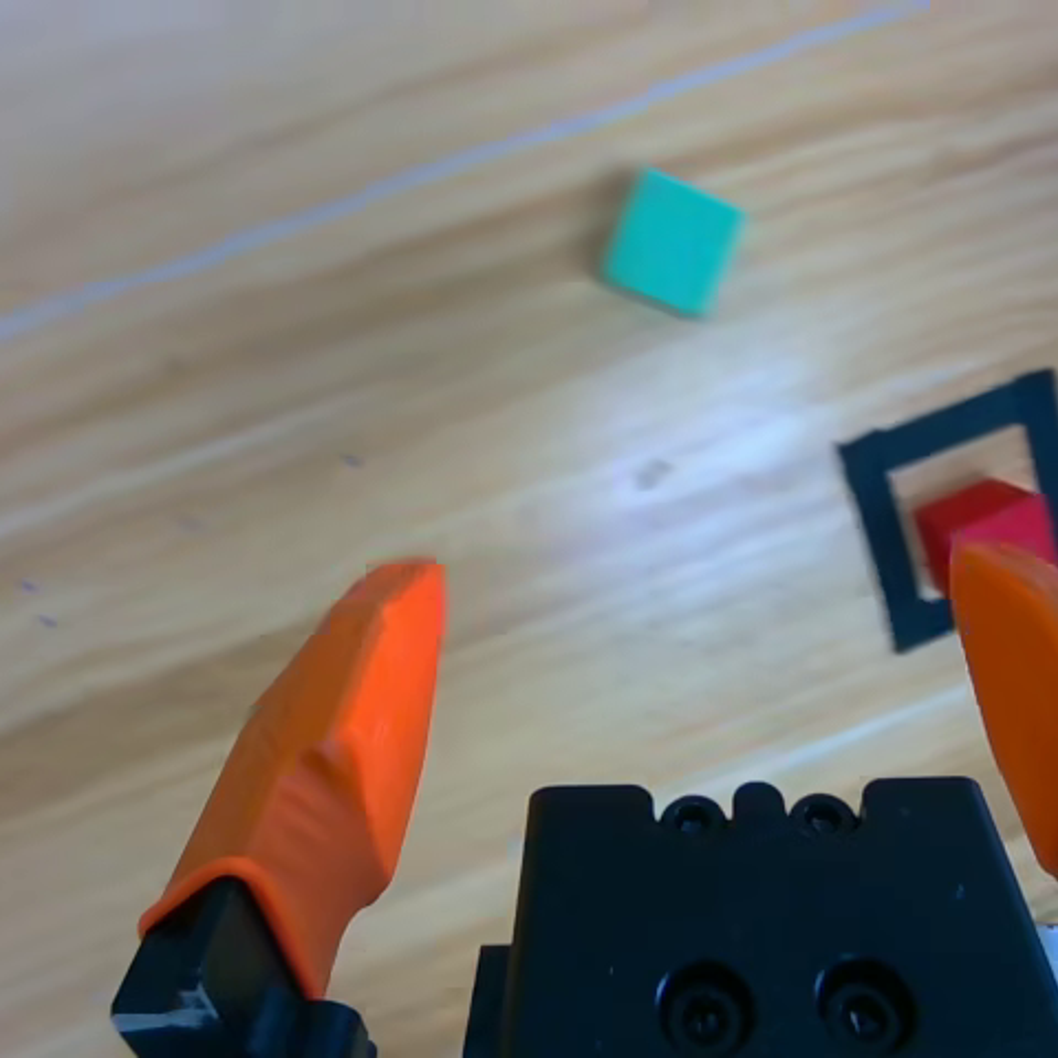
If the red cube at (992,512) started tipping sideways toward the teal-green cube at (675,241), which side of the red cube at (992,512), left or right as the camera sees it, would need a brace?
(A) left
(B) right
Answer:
(A) left
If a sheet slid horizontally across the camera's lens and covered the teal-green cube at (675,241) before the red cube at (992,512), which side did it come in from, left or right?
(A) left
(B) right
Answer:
(A) left
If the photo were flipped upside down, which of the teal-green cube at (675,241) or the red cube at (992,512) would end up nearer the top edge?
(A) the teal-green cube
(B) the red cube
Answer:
(B) the red cube
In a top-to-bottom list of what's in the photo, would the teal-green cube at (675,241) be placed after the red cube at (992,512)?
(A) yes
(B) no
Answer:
(B) no
